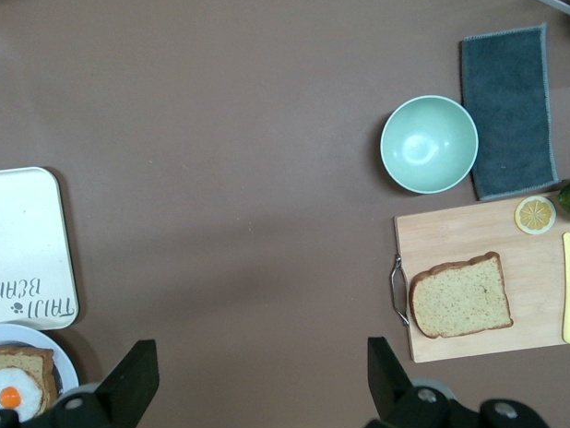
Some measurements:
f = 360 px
[request] how far apart the spot at pixel (502,415) and the spot at pixel (261,137)
Report lengths in cm. Leave out the unit.
[reply] 49.2
[request] Give an estimate of the distance between the spot at pixel (290,202) and the spot at pixel (54,61). Report lengths in cm. Leave out the unit.
[reply] 42.4
[request] Which lies at a shorter distance from the camera: the spot at pixel (502,415) or the spot at pixel (7,30)?
[reply] spot at pixel (502,415)
